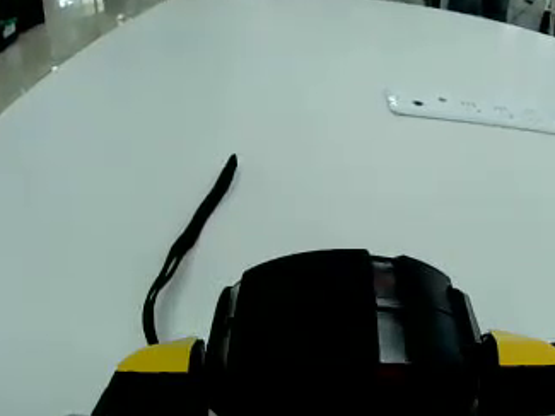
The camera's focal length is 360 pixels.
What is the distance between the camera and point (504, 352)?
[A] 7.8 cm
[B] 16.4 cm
A
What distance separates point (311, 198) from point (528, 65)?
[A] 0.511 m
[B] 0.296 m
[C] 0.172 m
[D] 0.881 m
A
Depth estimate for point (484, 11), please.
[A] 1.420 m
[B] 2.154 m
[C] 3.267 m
B
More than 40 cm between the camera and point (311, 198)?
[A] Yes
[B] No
B
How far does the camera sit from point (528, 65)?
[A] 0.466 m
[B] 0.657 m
A
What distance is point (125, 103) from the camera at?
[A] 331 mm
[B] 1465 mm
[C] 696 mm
A
